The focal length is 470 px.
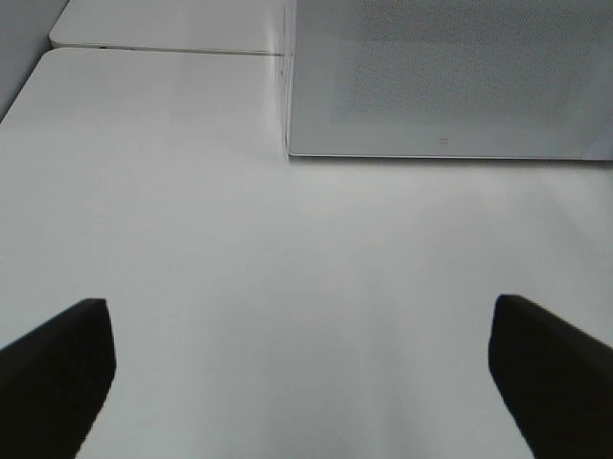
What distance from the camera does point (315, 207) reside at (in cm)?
48.5

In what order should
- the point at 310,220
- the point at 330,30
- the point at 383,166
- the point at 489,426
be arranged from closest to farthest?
the point at 489,426, the point at 330,30, the point at 310,220, the point at 383,166

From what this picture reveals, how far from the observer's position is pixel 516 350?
10.9 centimetres

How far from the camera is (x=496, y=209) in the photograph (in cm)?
49.8

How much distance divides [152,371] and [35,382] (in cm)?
29.7

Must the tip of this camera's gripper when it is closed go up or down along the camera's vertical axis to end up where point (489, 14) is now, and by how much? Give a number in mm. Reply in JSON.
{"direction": "up", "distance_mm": 199}

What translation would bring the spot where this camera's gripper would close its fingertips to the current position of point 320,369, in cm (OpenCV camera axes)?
(1.2, 9.4, 24.8)

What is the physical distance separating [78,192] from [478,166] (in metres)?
0.43

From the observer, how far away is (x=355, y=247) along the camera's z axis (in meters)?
0.45

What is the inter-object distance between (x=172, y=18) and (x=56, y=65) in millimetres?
194

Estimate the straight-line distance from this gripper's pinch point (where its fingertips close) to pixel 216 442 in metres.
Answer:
0.25

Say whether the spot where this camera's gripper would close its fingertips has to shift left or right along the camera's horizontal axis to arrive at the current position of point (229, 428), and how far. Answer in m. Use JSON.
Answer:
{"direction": "left", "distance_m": 0.053}

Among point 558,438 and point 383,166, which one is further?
point 383,166

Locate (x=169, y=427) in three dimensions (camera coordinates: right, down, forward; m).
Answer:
(-0.095, 0.154, 0.335)

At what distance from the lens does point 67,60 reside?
0.65 meters

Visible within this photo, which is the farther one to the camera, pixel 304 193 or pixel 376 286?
pixel 304 193

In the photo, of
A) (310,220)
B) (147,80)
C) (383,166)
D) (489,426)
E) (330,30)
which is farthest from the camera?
(147,80)

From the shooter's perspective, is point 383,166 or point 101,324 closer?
point 101,324

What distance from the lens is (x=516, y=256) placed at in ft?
1.50

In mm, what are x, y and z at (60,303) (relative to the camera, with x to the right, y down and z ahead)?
(-204, 80, 399)

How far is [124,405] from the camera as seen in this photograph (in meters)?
0.34

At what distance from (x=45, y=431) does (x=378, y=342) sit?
0.32 m

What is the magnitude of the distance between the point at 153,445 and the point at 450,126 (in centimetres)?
39.9

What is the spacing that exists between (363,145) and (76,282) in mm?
312

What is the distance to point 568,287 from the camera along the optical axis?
43.6cm

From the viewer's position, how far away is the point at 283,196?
0.49 meters

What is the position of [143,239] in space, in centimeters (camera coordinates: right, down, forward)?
(-15.3, 2.9, 44.9)
